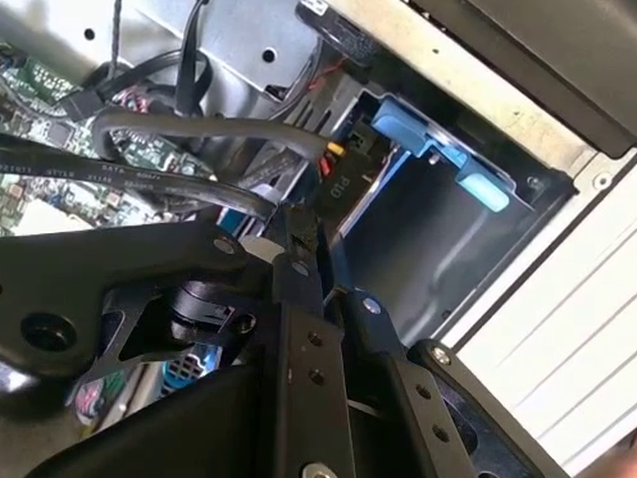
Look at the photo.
<question>What's the distance from my viewpoint to the point at (132, 246)? No need to be exact. Spell it out.</question>
<answer>Nine centimetres</answer>
<question>Depth check: which is nearer the camera, the point at (104, 461) or the point at (481, 130)?</question>
<answer>The point at (104, 461)</answer>
<question>Estimate depth: the point at (433, 326). No need to be exact. Spell it out.</question>
<answer>Eighteen centimetres</answer>
<question>Which is farther from the spot the photo was taken from, the point at (330, 359) or the point at (463, 218)?</question>
<answer>The point at (463, 218)</answer>
